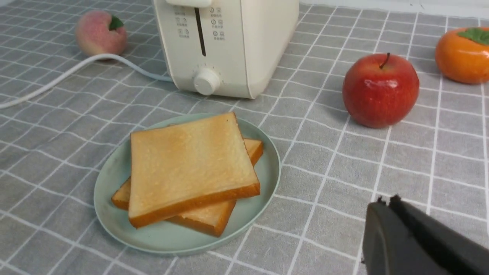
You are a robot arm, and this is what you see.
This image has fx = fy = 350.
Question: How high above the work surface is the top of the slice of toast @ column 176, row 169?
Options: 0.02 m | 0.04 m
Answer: 0.04 m

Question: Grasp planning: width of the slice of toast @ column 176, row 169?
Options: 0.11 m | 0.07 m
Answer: 0.11 m

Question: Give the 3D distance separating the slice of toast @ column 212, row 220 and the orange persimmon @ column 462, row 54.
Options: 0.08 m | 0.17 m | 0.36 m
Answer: 0.36 m

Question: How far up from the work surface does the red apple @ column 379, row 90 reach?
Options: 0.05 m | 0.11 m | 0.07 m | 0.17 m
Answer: 0.07 m

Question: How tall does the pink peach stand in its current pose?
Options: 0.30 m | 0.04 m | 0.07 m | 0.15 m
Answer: 0.07 m

